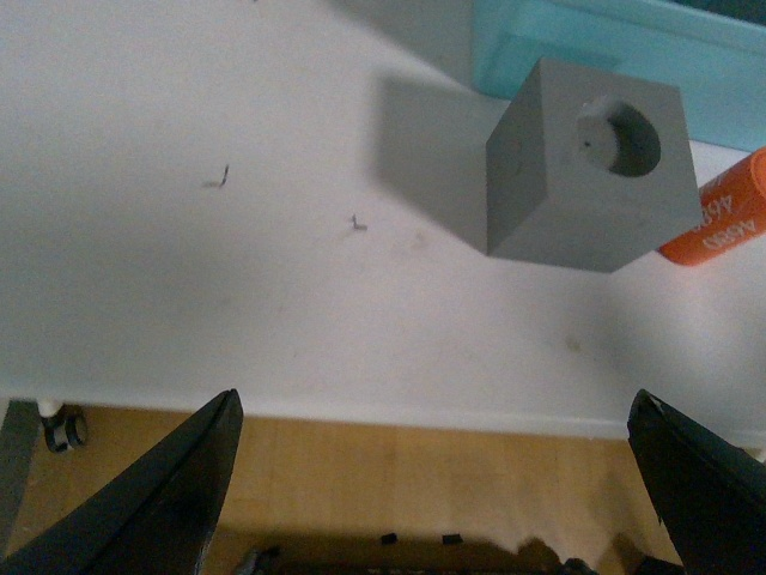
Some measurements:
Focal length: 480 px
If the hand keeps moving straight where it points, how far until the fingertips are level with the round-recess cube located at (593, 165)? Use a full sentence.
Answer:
For the fingertips to be even with the round-recess cube located at (593, 165), the arm must advance 171 millimeters.
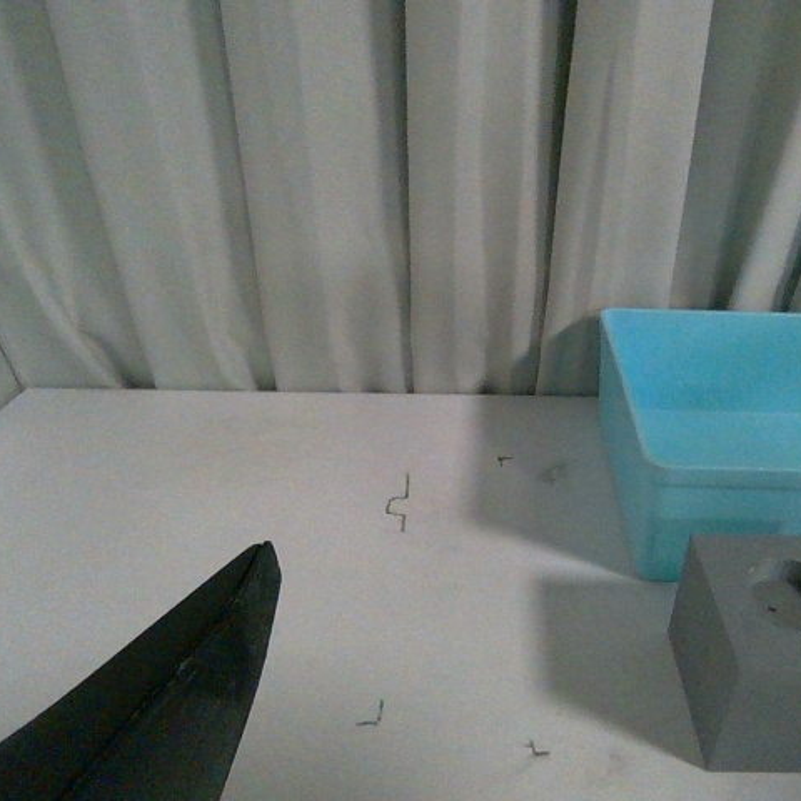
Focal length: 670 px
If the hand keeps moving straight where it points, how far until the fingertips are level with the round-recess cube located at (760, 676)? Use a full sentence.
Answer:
For the fingertips to be even with the round-recess cube located at (760, 676), the arm must advance 118 millimeters.
